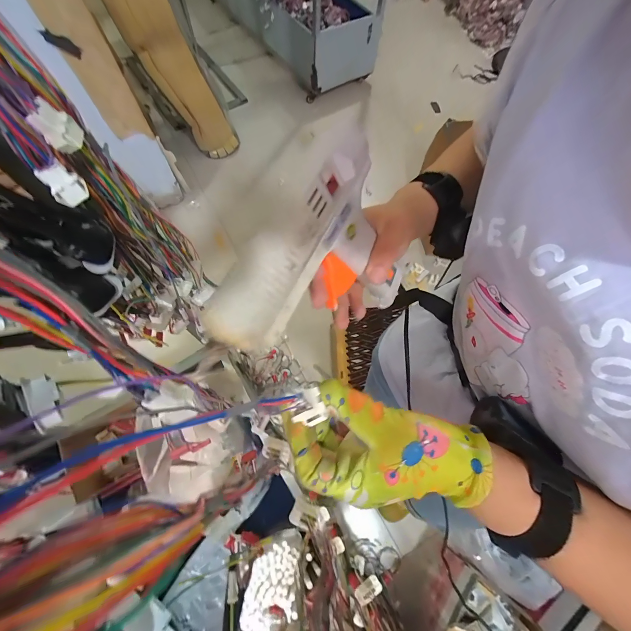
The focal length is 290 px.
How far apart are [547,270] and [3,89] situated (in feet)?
1.300

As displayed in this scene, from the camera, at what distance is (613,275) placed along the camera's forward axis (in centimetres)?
16.7

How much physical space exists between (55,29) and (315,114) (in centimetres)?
127.7

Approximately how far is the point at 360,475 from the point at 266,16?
2.254 metres

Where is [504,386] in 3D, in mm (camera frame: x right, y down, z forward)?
(157, 59, 244)

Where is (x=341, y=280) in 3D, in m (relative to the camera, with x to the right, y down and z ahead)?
(0.022, -0.029, 0.248)

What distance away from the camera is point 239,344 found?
16.8 cm

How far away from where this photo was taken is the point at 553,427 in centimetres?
21.5

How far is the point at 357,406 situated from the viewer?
0.623 ft

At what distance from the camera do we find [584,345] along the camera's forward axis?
0.173 meters

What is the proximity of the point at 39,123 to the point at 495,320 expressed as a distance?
15.16 inches

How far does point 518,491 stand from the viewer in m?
0.198

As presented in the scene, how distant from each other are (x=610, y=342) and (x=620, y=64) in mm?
146

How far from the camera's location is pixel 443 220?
31.3 centimetres

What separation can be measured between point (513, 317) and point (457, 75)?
2632mm

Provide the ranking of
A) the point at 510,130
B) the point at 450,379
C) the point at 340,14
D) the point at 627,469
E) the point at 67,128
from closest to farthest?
the point at 627,469 → the point at 510,130 → the point at 67,128 → the point at 450,379 → the point at 340,14

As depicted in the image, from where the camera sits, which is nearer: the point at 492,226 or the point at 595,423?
the point at 595,423

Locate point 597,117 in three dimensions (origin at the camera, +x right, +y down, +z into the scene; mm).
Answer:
(154, -108, 160)

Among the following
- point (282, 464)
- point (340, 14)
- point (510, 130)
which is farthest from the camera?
point (340, 14)

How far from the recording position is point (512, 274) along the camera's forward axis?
0.215 metres

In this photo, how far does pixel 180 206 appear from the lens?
56.81 inches

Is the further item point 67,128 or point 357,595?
point 357,595
